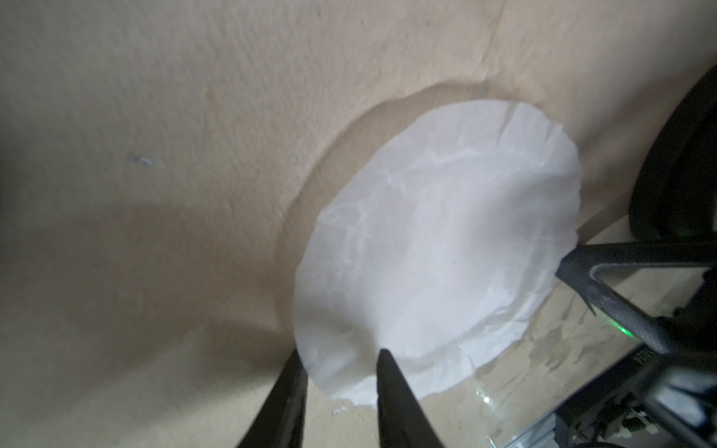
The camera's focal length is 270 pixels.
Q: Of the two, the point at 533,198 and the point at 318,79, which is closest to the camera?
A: the point at 318,79
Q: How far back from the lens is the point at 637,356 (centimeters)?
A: ~22.0 cm
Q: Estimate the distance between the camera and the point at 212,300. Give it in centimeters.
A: ~7.0 cm
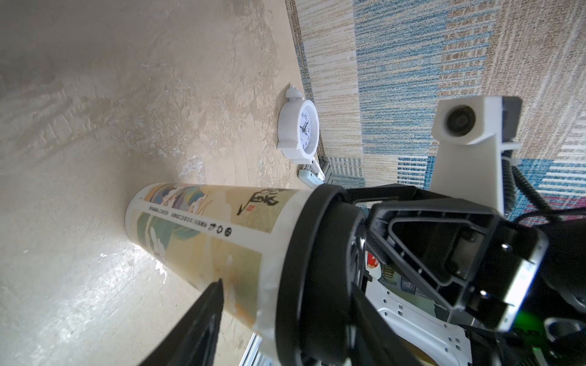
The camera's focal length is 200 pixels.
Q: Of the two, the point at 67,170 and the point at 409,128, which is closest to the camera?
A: the point at 67,170
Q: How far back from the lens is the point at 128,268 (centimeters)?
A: ~17.1 cm
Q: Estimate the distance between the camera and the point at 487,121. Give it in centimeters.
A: ~14.8 cm
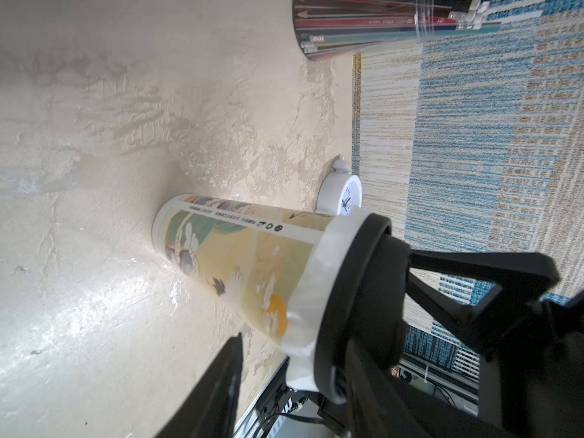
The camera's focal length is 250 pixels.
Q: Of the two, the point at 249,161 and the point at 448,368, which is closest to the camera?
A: the point at 249,161
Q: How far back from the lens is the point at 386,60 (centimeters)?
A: ~45.4 cm
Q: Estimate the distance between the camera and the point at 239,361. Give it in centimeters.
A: ~9.2 cm
